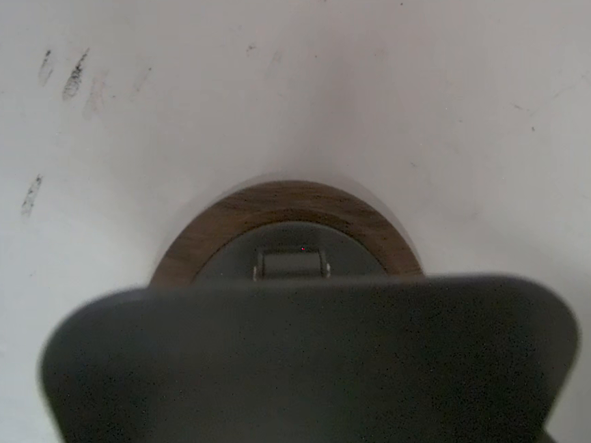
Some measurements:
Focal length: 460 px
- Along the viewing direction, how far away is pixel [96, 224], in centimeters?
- I'd estimate 14.9 centimeters.
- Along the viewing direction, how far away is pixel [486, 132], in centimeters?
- I'd estimate 15.9 centimeters.
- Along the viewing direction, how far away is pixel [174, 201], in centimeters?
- I'd estimate 15.1 centimeters.
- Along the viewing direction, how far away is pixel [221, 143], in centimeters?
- I'd estimate 15.1 centimeters.
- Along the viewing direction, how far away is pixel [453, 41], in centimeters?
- I'd estimate 15.5 centimeters.
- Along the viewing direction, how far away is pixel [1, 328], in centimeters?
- I'd estimate 15.0 centimeters.
